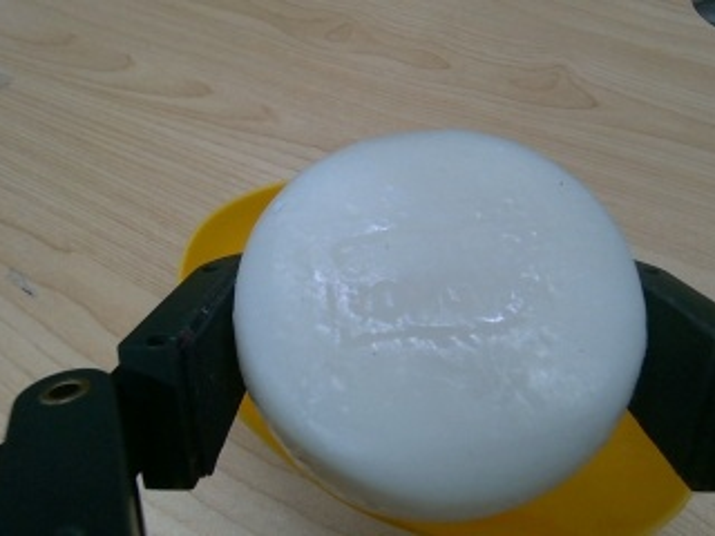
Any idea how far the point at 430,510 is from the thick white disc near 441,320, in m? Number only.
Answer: 0.026
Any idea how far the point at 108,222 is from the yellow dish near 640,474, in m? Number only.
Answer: 0.205
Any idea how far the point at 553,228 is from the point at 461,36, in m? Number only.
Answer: 0.187
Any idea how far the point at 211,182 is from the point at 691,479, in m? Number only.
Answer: 0.192
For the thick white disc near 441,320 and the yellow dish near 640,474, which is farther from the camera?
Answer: yellow dish
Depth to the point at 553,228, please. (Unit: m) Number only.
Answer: 0.077
